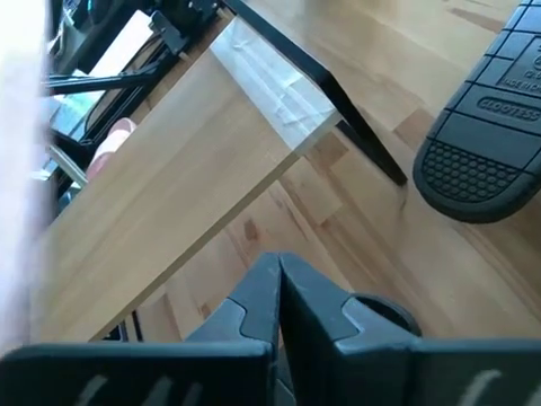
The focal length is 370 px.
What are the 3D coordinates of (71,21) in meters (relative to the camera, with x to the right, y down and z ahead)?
(-0.542, -0.493, 0.954)

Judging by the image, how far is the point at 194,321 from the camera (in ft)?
1.509

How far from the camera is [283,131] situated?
11.09 inches

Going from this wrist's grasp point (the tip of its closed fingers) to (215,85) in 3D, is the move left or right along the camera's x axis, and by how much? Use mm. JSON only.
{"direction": "left", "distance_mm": 56}

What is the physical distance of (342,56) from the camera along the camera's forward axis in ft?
1.562

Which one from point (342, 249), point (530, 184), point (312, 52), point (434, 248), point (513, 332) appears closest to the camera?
point (530, 184)

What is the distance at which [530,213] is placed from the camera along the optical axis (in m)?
0.305

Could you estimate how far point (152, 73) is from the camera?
72.2 centimetres

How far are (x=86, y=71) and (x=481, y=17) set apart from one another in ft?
2.944

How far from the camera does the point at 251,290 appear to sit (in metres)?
0.077

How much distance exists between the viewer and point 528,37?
28.5 centimetres

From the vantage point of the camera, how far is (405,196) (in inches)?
14.40

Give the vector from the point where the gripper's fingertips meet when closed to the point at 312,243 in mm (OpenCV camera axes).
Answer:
(43, 25, 295)

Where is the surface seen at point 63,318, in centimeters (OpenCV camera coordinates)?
(-21.0, 11.7, 35.5)

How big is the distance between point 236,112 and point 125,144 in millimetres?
166

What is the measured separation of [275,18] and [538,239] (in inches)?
18.84

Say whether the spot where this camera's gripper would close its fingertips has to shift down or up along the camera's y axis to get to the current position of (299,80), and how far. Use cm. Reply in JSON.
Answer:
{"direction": "up", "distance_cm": 11.5}

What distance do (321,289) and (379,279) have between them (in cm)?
29.2

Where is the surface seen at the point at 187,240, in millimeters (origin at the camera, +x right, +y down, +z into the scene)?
(-69, 31, 299)

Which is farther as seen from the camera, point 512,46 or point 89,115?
point 89,115

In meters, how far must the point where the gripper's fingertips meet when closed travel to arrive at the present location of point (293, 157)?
0.173

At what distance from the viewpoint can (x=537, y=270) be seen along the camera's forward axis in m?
0.290

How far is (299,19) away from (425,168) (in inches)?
14.43

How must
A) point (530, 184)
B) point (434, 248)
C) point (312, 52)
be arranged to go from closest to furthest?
point (530, 184) → point (434, 248) → point (312, 52)

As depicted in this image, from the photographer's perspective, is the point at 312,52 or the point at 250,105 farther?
the point at 312,52

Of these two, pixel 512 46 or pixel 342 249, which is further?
pixel 342 249

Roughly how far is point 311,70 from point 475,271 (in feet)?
0.700
